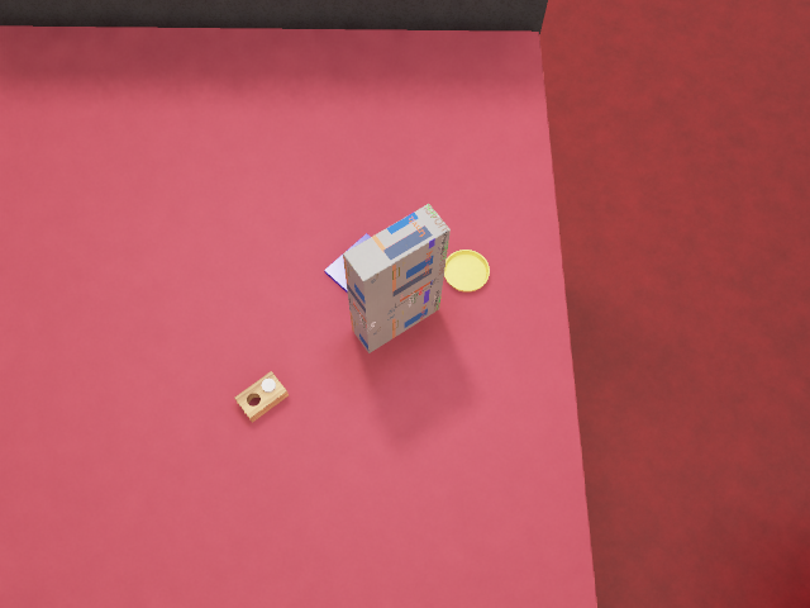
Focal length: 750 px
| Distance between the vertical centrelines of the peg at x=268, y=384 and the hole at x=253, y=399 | 2.7cm |
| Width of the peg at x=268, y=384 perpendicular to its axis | 1.9cm |
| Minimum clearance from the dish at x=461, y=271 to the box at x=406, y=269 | 3.3cm |
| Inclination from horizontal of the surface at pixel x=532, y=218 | 0° |
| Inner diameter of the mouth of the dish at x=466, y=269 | 6.5cm |
